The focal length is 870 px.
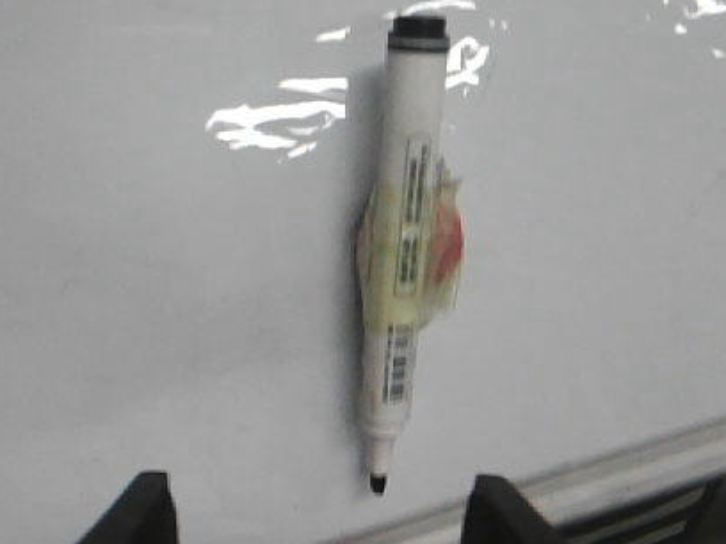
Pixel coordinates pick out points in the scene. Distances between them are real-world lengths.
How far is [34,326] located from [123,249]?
0.03 meters

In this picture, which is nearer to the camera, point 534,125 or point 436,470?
point 534,125

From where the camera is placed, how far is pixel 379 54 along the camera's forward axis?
23.4 cm

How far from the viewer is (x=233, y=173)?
9.17 inches

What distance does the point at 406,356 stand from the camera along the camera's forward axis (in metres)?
0.24

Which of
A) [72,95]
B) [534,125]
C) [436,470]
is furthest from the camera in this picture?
[436,470]

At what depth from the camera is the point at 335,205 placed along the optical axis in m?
0.24

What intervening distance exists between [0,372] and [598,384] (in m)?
0.18

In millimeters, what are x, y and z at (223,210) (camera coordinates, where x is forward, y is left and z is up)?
(235, 38, 17)

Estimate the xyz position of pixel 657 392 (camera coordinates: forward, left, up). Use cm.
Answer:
(28.1, -9.2, -3.8)

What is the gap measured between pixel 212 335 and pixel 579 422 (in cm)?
11.8

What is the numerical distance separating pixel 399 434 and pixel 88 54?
0.13 metres

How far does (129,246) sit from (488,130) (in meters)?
0.10

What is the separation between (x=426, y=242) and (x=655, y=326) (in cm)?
9.1

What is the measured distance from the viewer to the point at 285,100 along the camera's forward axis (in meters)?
0.23

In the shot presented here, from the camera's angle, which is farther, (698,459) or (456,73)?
(698,459)

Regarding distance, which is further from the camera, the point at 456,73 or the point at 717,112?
the point at 717,112

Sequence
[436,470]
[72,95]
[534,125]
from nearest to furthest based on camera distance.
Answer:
[72,95] → [534,125] → [436,470]

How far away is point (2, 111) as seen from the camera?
0.714 feet

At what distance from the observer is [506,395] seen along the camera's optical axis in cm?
26.8

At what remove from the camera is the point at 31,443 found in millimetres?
240

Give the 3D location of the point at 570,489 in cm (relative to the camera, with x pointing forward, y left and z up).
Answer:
(28.1, -6.5, -6.9)

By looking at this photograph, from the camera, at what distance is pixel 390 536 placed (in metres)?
0.27
